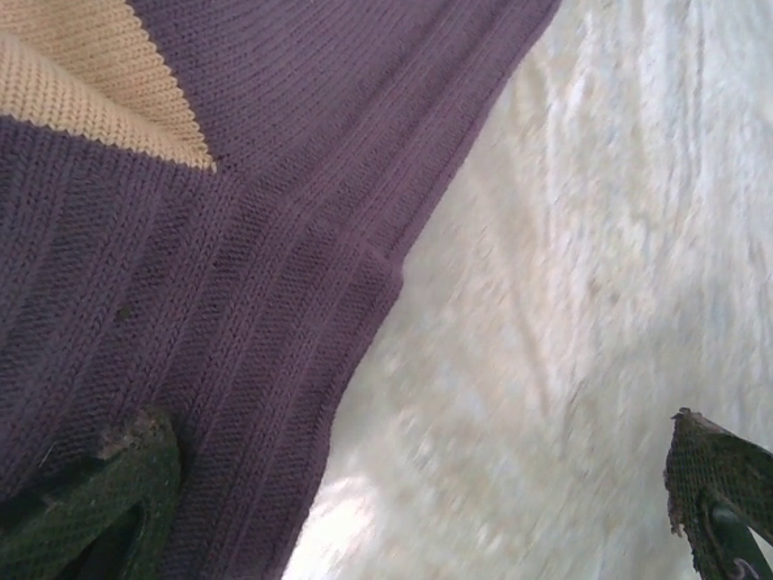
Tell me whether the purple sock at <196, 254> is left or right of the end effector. Looks like left.
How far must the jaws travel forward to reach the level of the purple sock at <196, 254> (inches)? 0.6in forward.
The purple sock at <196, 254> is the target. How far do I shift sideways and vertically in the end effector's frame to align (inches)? It's 1.7in left and 1.2in up in the gripper's frame.
